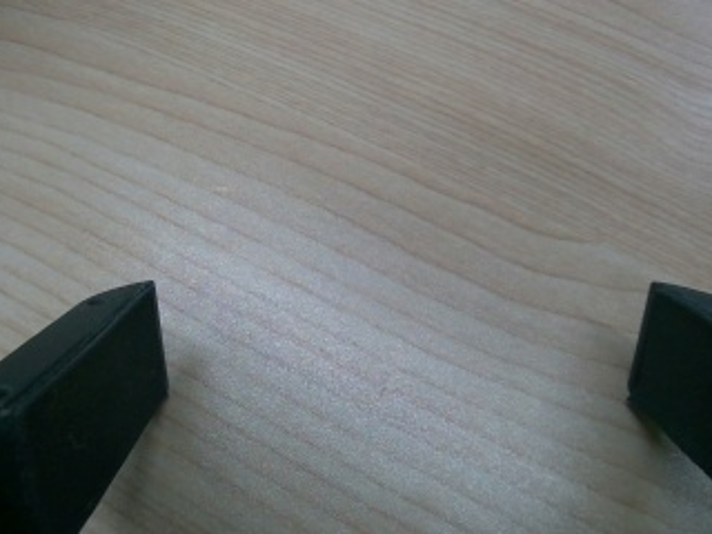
Is the point at x=312, y=381 in excess of 40 millimeters from the lens?
yes
what depth is the point at x=5, y=145 at
Measure in millimetres. Number only.
136
How far is the point at x=374, y=512 away from the point at x=466, y=430? Measure in millimetres. Number only.
25
Where along the depth axis is the point at x=374, y=512, counting from the camera? Measure in millimetres. Number only.
95
Which lies at the greater depth: the point at x=466, y=430 or the point at x=277, y=112?
point at x=277, y=112
